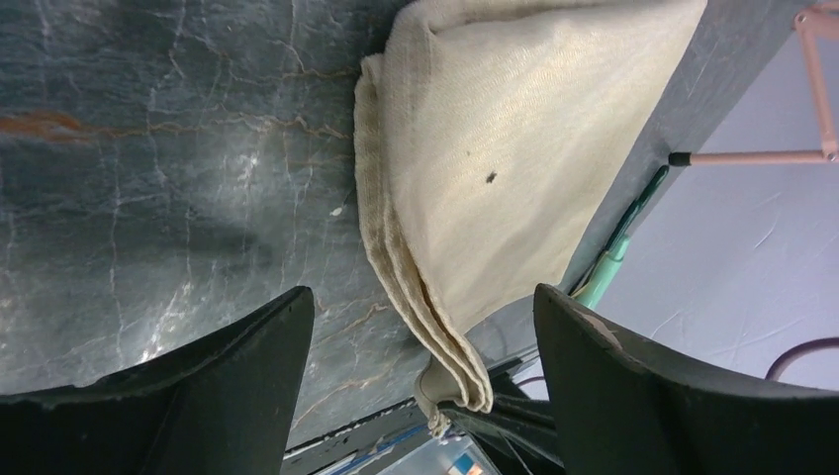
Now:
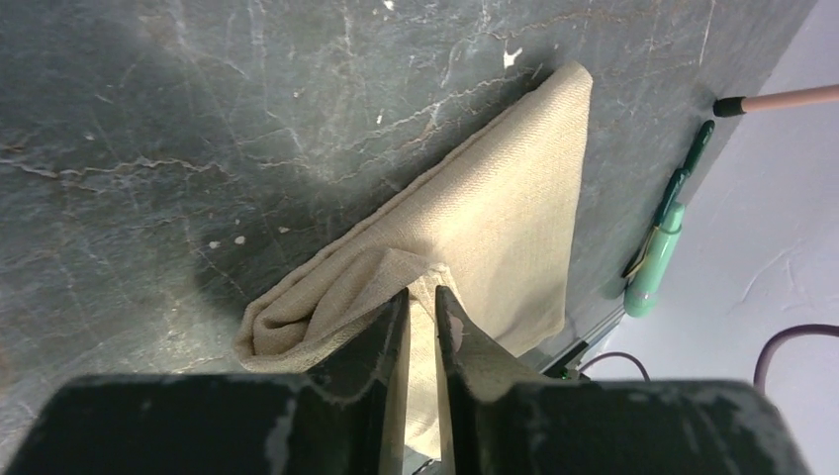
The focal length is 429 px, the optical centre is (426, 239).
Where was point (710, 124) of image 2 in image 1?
[666, 167]
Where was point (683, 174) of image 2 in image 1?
[638, 206]
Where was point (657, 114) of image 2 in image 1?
[660, 120]
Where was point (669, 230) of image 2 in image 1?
[615, 257]
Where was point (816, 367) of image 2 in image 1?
hidden
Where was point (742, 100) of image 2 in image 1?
[690, 154]
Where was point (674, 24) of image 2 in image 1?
[703, 38]
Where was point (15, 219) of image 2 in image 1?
out of view
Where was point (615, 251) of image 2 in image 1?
[581, 256]
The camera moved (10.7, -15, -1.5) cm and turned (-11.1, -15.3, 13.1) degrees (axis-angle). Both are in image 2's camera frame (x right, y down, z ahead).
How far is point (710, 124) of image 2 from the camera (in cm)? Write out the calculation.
In image 1: (666, 167)
Lens distortion: small
With the camera's turn undone = (666, 167) rotated by (11.1, 15.3, -13.1) degrees = (832, -36)
Parallax in y = -36 - 124 = -160 px
Pixels from centre = -36 - 239 = -275 px
Depth = (focal length × move down - pixels from centre × move ahead) / parallax = (429 × (-15) - (-275) × (-1.5)) / (-160) = (-6435 - 412.5) / (-160) = -6847.5 / (-160) = 42.8 cm
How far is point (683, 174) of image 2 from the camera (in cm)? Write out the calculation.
In image 1: (638, 206)
Lens distortion: small
With the camera's turn undone = (638, 206) rotated by (11.1, 15.3, -13.1) degrees = (795, 29)
Parallax in y = 29 - 174 = -145 px
Pixels from centre = 29 - 239 = -210 px
Depth = (focal length × move down - pixels from centre × move ahead) / parallax = (429 × (-15) - (-210) × (-1.5)) / (-145) = (-6435 - 315) / (-145) = -6750 / (-145) = 46.6 cm
